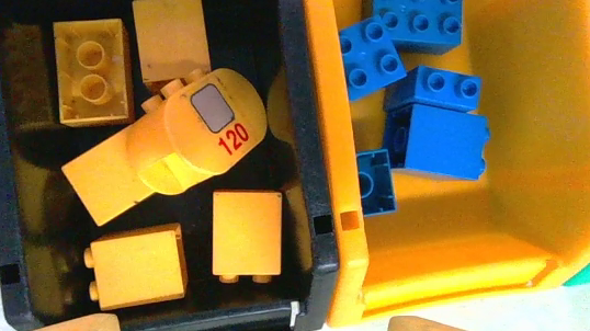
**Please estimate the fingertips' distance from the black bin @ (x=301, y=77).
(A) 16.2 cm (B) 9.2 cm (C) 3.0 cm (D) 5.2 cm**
B

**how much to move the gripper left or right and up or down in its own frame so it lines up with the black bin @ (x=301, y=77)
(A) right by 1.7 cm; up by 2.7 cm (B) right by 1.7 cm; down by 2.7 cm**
A

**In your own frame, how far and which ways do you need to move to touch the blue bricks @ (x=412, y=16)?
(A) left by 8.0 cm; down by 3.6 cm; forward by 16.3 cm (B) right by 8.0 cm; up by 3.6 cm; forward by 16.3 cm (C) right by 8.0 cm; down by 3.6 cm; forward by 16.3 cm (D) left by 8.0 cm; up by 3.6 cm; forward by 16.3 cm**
B

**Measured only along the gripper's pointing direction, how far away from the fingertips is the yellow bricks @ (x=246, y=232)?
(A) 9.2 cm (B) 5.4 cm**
A

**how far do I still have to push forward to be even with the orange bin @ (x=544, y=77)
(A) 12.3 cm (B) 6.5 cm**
A

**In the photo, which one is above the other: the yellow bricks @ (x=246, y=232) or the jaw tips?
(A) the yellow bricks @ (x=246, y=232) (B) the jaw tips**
A

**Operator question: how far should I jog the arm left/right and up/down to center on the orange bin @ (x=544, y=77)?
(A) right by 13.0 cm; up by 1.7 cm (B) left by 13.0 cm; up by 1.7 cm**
A

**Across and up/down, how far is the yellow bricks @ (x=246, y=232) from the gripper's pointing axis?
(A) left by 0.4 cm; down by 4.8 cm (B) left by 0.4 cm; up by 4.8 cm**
A

